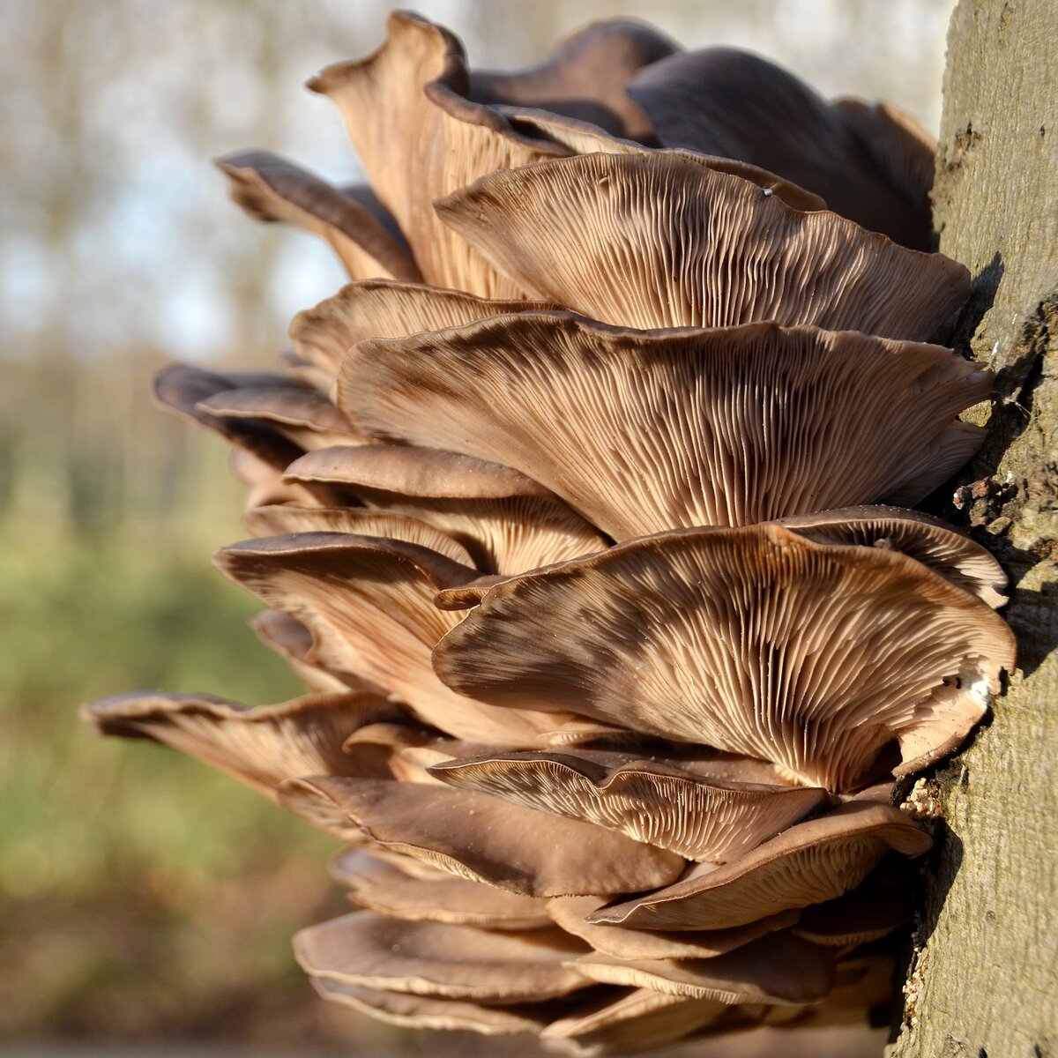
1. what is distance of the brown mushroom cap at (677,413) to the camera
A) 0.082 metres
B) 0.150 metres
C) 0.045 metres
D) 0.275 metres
D)
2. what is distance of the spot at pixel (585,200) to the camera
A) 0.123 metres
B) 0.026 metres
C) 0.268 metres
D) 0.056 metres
C)
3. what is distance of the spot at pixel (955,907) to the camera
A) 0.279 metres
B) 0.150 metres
A)
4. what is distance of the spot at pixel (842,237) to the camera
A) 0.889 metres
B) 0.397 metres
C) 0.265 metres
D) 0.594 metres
C)
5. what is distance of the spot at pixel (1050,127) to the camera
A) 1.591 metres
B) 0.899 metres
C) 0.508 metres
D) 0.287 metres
D)
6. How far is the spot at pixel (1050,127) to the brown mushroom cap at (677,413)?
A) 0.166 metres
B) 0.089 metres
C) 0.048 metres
B)
